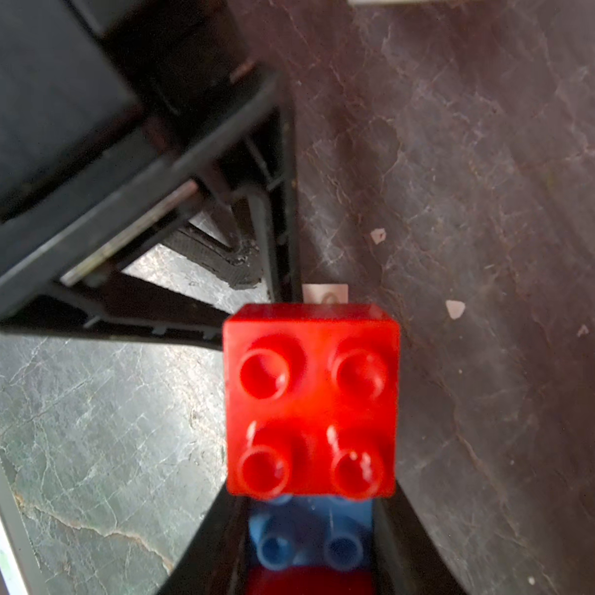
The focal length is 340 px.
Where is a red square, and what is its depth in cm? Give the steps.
Pixel: (309, 356)
Opposite edges: (226, 401), (396, 401)
Size in pixels = 396 - 226 = 170 px
True size ≈ 3.1 cm
Depth = focal length · true size / size in pixels = 340 · 3.1 / 170 = 6.2 cm
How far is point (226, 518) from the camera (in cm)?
7.1
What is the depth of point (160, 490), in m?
0.164
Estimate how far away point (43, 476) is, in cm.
16.6
